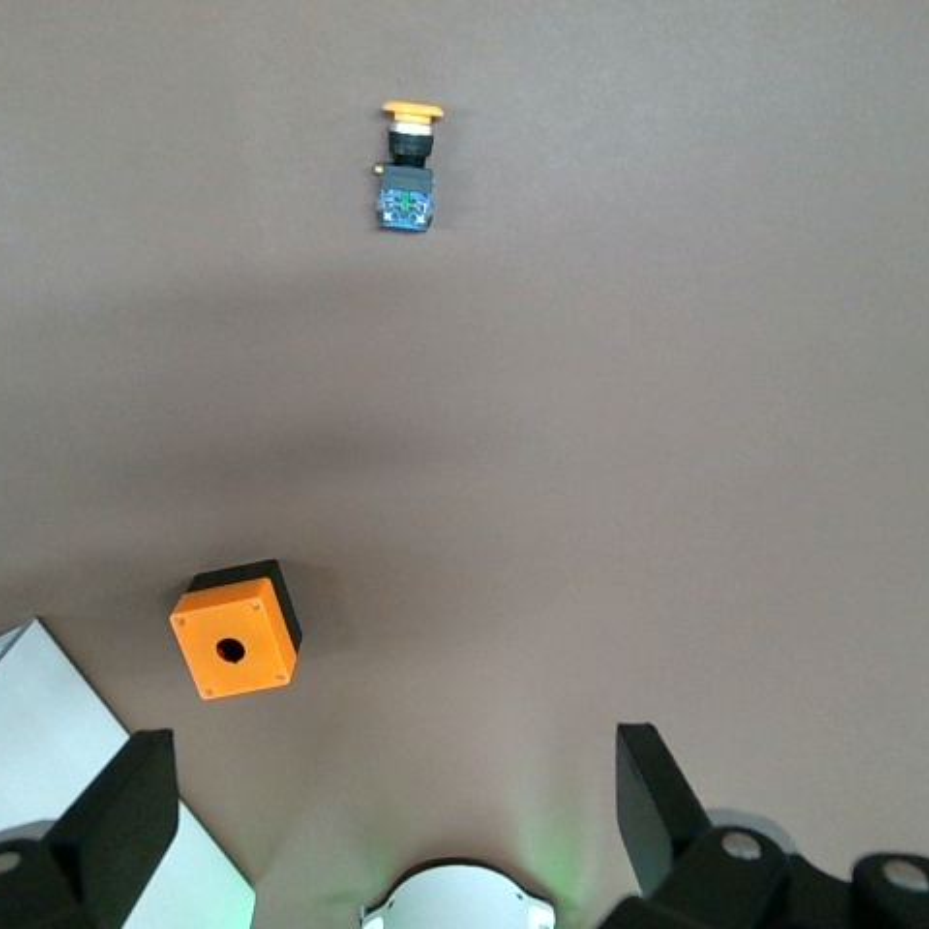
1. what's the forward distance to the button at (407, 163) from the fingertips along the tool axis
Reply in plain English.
Ignoring sideways offset, the button at (407, 163) is ahead of the fingertips along the gripper's pointing direction by 13.7 in.
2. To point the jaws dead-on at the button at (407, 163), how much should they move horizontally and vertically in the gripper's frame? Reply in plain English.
To line the gripper up with the button at (407, 163) in its own frame, it should move 0.4 in to the left and 8.6 in up.
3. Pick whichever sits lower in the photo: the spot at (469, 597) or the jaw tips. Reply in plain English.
The jaw tips are lower in the photo.
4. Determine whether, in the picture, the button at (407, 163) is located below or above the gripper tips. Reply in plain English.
In the picture, the button at (407, 163) is above the gripper tips.
